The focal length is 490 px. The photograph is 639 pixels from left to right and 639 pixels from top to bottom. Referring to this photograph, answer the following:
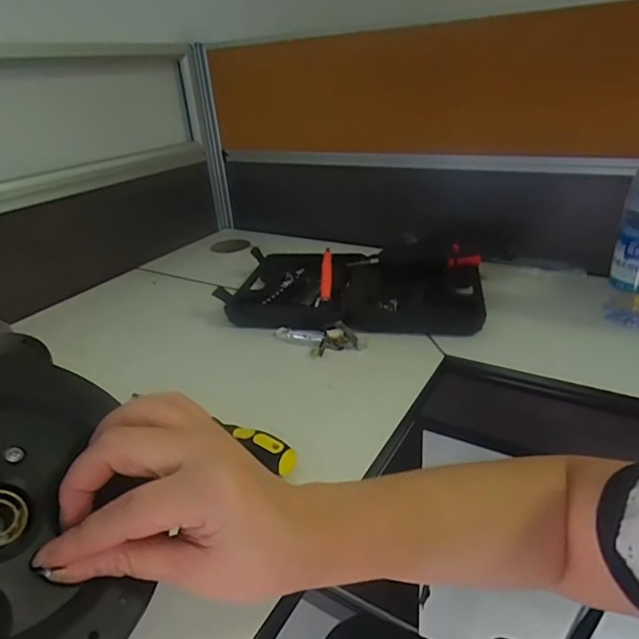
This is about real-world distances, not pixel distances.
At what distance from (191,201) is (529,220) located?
2.173ft

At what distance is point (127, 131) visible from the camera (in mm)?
1076

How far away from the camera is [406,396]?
0.51 m

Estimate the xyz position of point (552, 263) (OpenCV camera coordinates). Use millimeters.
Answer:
(350, -84, 730)

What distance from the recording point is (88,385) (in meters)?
0.26

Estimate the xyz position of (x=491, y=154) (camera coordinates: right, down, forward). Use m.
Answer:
(0.253, -0.243, 0.716)

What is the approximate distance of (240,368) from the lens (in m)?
0.57

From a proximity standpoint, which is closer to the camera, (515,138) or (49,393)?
(49,393)

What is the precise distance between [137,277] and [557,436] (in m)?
0.69

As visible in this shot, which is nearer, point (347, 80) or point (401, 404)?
point (401, 404)

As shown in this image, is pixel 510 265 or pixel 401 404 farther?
pixel 510 265

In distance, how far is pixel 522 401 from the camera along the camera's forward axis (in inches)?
21.41

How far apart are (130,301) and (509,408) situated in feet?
1.86

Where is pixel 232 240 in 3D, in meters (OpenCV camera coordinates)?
(-0.173, -0.159, 0.974)

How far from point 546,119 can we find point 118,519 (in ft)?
2.34

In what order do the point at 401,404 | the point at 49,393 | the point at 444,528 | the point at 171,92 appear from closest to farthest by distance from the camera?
the point at 49,393
the point at 444,528
the point at 401,404
the point at 171,92

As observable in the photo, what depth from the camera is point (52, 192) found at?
2.545ft

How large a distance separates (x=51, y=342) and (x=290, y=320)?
330 millimetres

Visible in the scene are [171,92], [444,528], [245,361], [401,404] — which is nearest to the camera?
[444,528]

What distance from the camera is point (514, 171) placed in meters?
0.70

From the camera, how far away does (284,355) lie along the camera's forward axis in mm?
587

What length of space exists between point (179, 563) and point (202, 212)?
91.4cm

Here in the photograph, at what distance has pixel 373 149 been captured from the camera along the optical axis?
0.80 metres
